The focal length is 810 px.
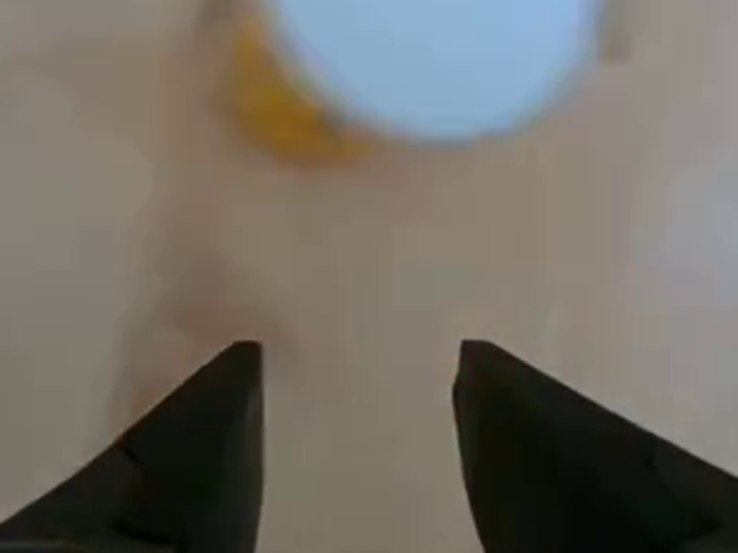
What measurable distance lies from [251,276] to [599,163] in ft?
0.280

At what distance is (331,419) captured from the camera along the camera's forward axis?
170 mm

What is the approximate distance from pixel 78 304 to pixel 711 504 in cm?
11.8

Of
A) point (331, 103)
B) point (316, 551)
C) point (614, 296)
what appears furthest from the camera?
point (614, 296)

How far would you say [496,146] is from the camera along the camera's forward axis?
0.181m

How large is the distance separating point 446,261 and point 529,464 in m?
0.103

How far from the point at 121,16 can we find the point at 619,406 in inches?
5.49

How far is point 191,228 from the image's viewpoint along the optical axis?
0.517ft

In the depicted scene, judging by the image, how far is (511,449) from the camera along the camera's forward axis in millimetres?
81

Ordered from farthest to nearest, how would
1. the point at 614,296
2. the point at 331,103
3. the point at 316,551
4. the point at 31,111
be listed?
1. the point at 614,296
2. the point at 316,551
3. the point at 31,111
4. the point at 331,103

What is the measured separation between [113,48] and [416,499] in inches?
4.41

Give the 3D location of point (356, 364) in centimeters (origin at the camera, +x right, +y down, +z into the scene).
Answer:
(-0.3, 1.8, 17.1)

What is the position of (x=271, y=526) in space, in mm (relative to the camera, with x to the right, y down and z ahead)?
(-20, 51, 165)

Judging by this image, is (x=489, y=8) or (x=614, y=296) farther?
(x=614, y=296)

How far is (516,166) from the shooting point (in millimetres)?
183

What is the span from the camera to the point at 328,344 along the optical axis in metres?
0.169

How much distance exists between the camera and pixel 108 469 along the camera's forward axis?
0.225 ft

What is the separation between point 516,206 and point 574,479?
0.392 feet

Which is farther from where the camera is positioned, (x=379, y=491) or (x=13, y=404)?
(x=379, y=491)

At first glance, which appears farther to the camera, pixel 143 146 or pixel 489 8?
pixel 143 146

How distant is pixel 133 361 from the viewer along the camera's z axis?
0.154 m

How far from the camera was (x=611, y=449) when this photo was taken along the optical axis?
7.5 centimetres

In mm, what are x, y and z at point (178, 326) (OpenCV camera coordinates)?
(-38, 10, 157)
